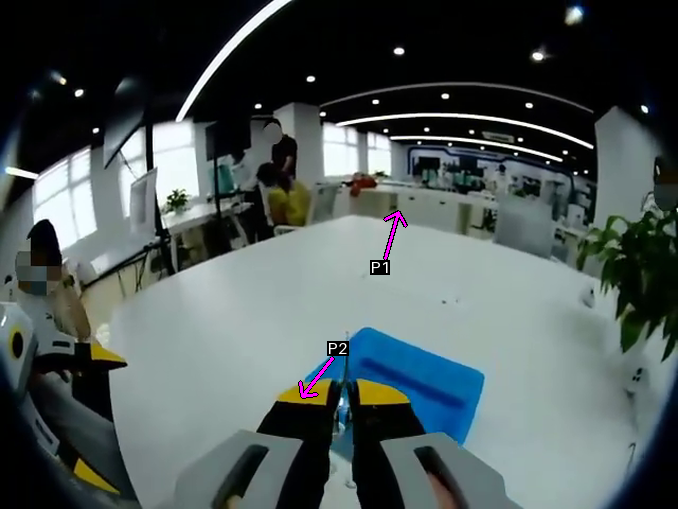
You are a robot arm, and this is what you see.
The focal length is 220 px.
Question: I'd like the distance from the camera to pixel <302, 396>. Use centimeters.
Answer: 8.0

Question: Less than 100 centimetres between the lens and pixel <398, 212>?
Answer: No

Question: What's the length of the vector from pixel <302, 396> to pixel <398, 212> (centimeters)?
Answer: 277.0

